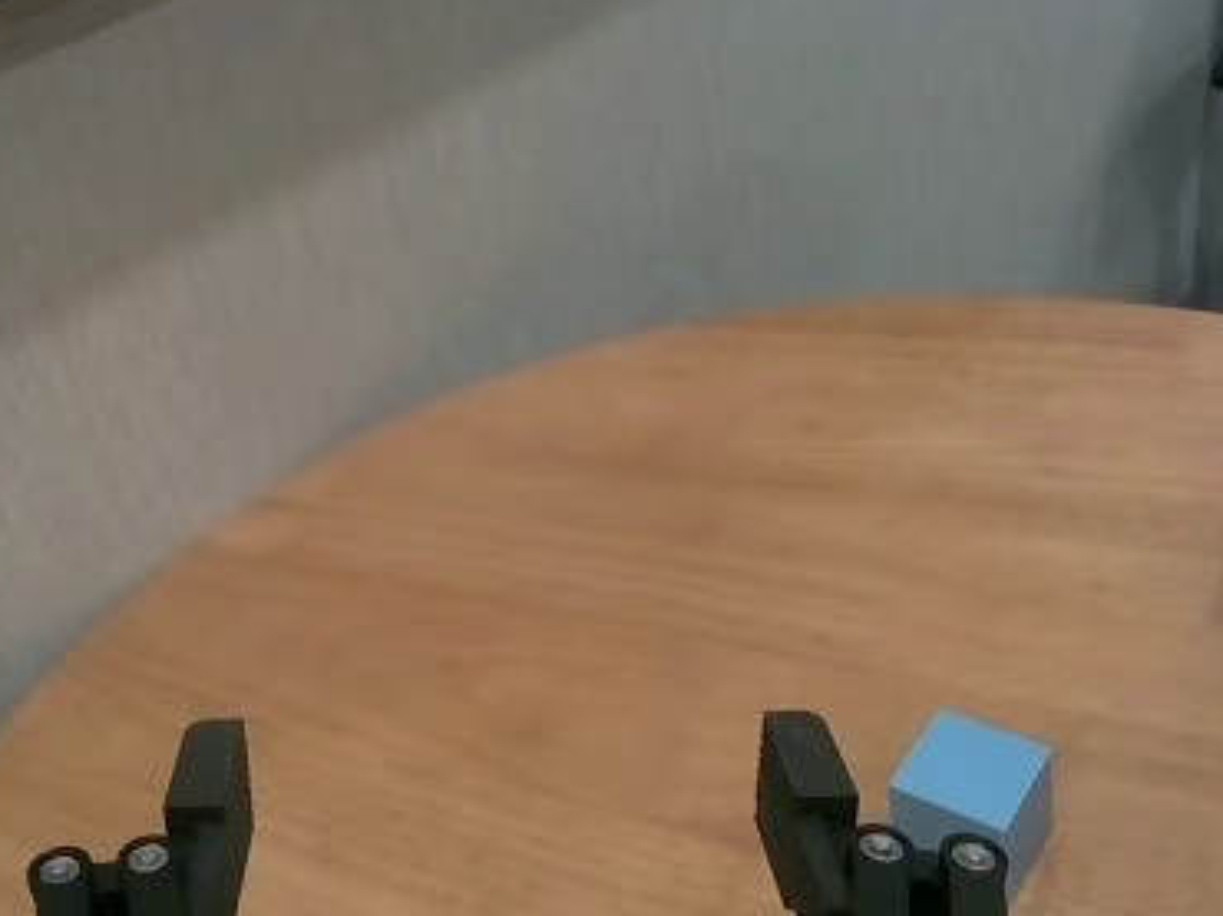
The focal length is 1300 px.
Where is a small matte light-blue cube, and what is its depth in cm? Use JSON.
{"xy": [970, 775], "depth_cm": 32.3}
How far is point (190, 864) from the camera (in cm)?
15.0
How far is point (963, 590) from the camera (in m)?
0.419
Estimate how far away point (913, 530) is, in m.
0.449
